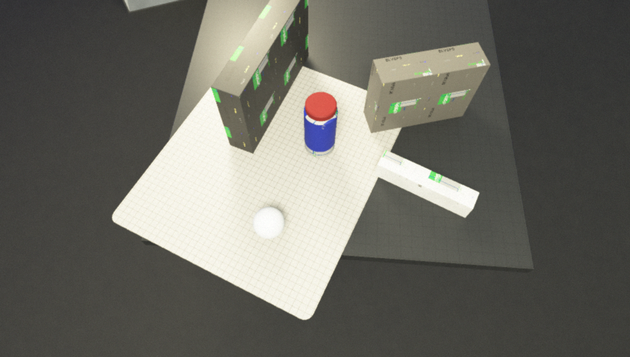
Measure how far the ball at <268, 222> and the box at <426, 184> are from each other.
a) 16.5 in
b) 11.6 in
b)

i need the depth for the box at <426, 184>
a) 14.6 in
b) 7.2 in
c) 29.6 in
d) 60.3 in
c)

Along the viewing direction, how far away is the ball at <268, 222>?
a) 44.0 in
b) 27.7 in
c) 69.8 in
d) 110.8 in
b)

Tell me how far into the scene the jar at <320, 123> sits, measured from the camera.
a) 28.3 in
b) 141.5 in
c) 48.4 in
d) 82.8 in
a)

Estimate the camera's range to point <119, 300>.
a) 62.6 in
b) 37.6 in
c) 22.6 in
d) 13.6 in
a)

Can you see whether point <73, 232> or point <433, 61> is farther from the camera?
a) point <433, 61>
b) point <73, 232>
b)

